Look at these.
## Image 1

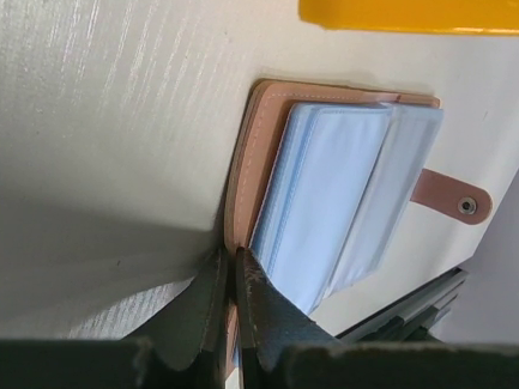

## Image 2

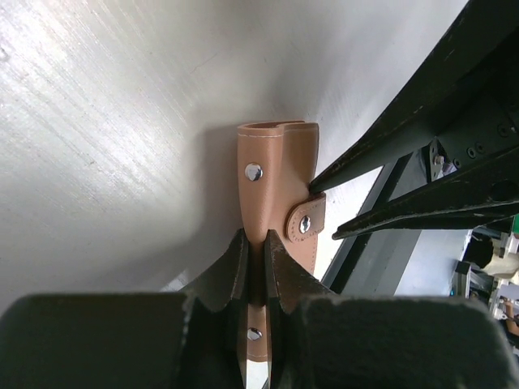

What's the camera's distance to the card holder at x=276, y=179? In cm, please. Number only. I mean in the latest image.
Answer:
12.7
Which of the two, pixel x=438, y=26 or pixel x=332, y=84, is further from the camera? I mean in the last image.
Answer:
pixel x=438, y=26
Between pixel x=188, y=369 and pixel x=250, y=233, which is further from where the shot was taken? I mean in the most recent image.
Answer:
pixel x=250, y=233
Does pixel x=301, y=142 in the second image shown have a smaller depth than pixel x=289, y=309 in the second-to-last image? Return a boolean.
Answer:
False
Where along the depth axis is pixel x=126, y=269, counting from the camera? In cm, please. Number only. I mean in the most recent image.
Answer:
11.5
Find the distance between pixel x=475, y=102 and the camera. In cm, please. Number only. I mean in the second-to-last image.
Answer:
31.7
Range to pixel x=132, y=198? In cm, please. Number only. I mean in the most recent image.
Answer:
11.1
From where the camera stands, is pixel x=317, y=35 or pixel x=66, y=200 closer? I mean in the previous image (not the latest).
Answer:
pixel x=66, y=200
